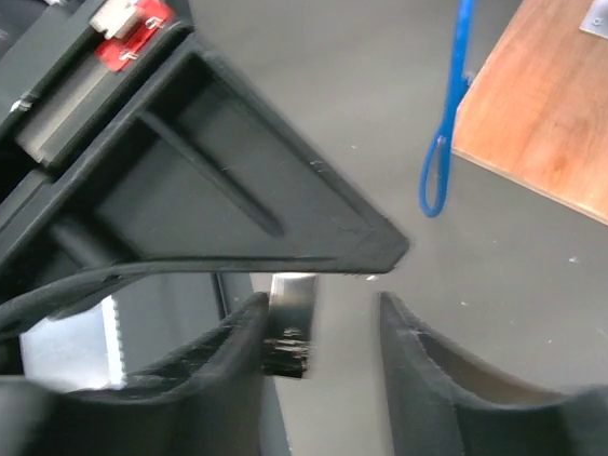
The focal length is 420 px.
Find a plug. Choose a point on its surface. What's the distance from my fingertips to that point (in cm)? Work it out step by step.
Where the fingertips would meet: pixel (325, 302), depth ≈ 14.9 cm
Plug: pixel (292, 325), depth ≈ 12.5 cm
Forward = object depth - fingertip depth = 12.5 - 14.9 = -2.4 cm
Right of the fingertips ≈ -0.9 cm
Down from the fingertips ≈ 0.4 cm
Straight-line distance = sqrt(forward^2 + right^2 + down^2) = sqrt((-2.4)^2 + (-0.9)^2 + 0.4^2) = 2.6 cm
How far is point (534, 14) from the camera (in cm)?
43.8
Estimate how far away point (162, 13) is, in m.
0.101
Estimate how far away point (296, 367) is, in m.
0.125
